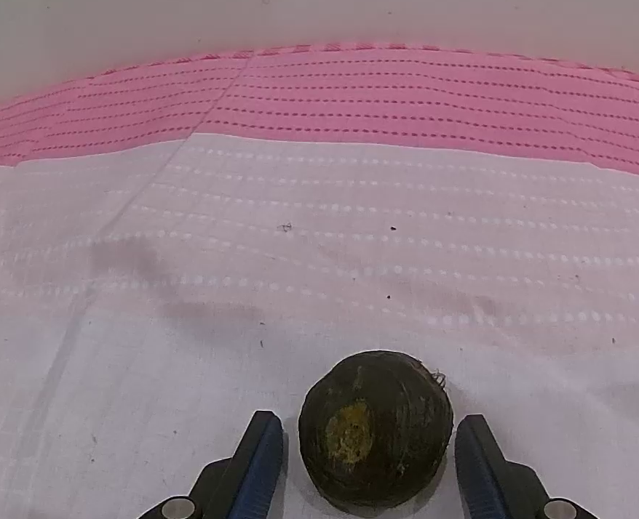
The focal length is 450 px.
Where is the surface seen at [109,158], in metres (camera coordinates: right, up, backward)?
(-0.128, 0.063, -0.247)

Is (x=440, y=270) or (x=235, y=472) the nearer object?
(x=235, y=472)

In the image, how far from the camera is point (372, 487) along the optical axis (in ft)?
0.292

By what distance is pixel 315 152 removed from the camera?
0.230 metres

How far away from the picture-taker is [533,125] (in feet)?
0.810

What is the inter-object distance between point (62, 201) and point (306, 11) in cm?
23.7

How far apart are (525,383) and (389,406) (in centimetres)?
6.0

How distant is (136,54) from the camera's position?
0.358 meters

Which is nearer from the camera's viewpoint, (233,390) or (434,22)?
(233,390)

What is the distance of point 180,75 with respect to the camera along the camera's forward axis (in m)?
0.329

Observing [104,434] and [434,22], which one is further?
[434,22]

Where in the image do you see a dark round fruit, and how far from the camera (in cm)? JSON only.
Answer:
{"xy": [375, 439], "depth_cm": 9.2}

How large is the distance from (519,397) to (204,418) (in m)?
0.098

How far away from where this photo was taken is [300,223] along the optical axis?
18.9 cm

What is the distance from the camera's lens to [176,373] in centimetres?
13.9

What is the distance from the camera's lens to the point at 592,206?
19.2 cm

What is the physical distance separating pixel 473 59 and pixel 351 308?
0.828 feet

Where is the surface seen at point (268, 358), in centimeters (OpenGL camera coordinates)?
(-1.6, -3.1, -14.1)
